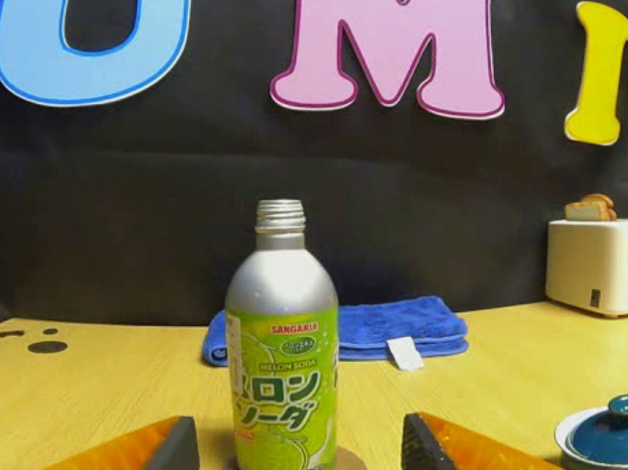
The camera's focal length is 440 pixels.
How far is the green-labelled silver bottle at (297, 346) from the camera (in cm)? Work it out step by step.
Actual size ≈ 5.7 cm
Edges: (226, 346), (337, 346)
Apparent size = 337 - 226 = 111 px
Depth = focal length · actual size / apparent size = 440 · 5.7 / 111 = 22.6 cm
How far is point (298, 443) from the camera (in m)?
0.214
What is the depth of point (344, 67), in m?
0.544
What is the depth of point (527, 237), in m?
0.680
